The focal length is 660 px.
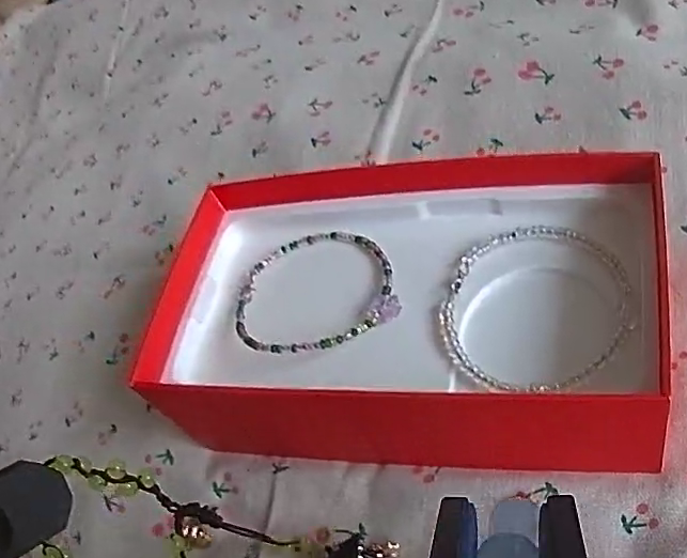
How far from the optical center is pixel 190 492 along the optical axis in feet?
0.854

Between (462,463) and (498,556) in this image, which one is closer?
(498,556)

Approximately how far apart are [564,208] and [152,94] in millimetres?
352

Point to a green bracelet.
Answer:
[124, 546]

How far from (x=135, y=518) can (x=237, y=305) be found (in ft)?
0.345

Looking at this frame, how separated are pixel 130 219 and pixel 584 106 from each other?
0.267 m

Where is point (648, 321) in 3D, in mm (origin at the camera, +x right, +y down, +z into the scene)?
(91, 12, 182)

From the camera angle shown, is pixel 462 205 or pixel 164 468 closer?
pixel 462 205

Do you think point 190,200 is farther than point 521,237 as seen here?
Yes

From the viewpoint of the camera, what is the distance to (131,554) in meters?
0.256

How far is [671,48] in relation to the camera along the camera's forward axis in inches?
11.35

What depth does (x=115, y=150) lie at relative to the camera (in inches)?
17.79

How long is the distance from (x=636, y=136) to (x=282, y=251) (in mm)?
161

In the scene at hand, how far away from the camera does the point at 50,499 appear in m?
0.150

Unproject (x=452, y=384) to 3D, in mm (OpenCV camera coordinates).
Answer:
(34, 33, 205)

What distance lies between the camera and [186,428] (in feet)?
0.819

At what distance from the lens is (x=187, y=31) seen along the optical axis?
49.3 cm

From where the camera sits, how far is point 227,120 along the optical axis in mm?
398
